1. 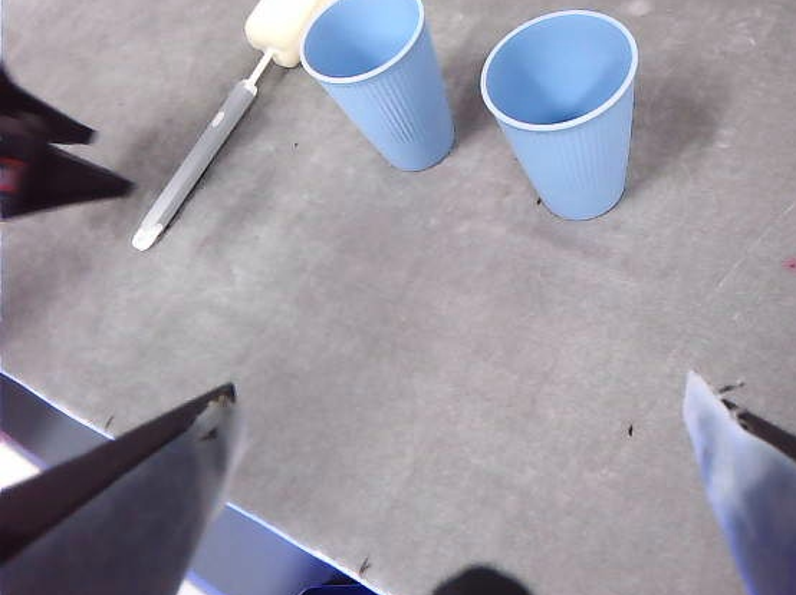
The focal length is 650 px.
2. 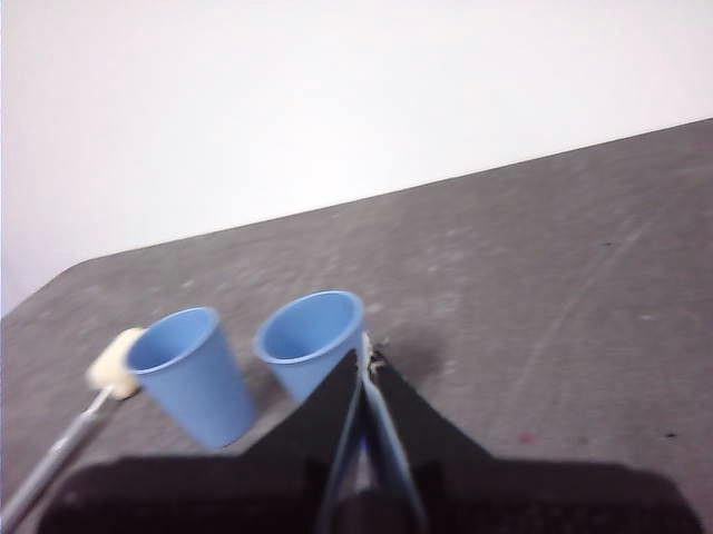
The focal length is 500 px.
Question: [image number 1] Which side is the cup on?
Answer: right

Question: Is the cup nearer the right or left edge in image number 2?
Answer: left

